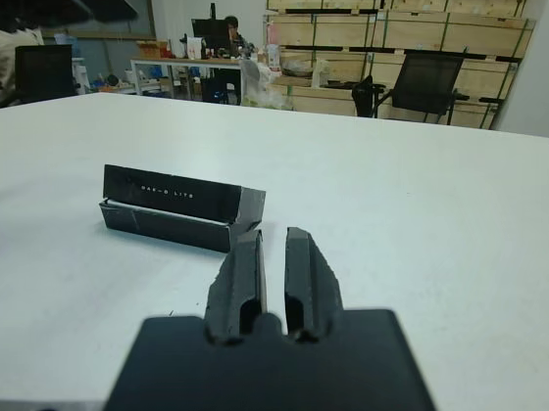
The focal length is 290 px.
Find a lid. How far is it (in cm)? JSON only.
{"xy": [173, 193], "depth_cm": 21.6}
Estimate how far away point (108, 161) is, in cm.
36.8
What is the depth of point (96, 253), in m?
0.207
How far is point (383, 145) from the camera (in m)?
0.473
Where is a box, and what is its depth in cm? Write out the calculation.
Position in the image: (162, 227)
Endpoints: (104, 198), (257, 223)
Size in the image = √((257 − 104)² + (223 − 198)²) = 155 px
Physical size ≈ 12.4 cm
Distance = focal length × physical size / size in the image = 290 × 12.4 / 155 = 23.2 cm
